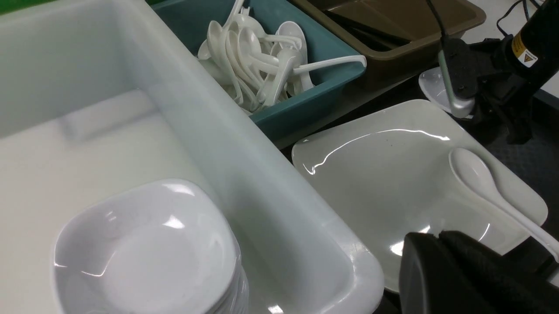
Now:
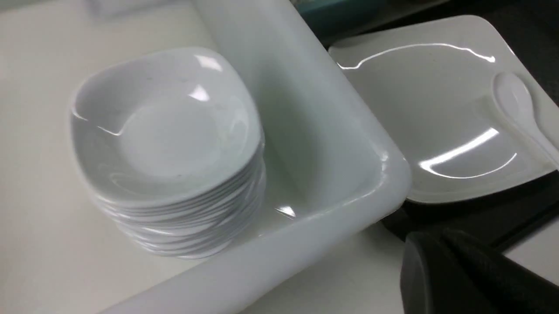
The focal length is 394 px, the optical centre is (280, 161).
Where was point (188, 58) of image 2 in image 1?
[161, 190]
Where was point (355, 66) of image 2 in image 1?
[321, 162]
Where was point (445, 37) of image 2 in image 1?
[397, 123]
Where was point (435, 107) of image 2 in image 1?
[402, 189]
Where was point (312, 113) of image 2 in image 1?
[283, 221]
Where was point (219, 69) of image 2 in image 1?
[191, 194]
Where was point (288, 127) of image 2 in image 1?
[265, 234]
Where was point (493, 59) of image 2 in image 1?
[446, 137]
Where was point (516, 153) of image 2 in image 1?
[489, 224]
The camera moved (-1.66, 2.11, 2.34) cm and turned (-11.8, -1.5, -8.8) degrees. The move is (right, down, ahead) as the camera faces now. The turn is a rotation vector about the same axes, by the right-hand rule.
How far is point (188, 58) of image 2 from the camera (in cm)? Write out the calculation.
Same point in image 1: (161, 190)
Lens distortion: small
With the camera's turn undone = (161, 190) rotated by (11.8, 1.5, 8.8) degrees = (174, 91)
Shift in y = 91 - 58 = 33 px
Pixels from centre = 91 - 161 = -70 px
Depth = (focal length * move down - pixels from centre * move ahead) / shift = (394 * 2.11 - (-70) * 2.34) / 33 = (831.34 - (-163.8)) / 33 = 995.14 / 33 = 30.2 cm
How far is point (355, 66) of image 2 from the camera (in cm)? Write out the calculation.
Same point in image 1: (321, 162)
Lens distortion: small
With the camera's turn undone = (321, 162) rotated by (11.8, 1.5, 8.8) degrees = (338, 87)
Shift in y = 87 - 66 = 21 px
Pixels from centre = 87 - 161 = -74 px
Depth = (focal length * move down - pixels from centre * move ahead) / shift = (394 * 2.11 - (-74) * 2.34) / 21 = (831.34 - (-173.16)) / 21 = 1004.5 / 21 = 47.8 cm
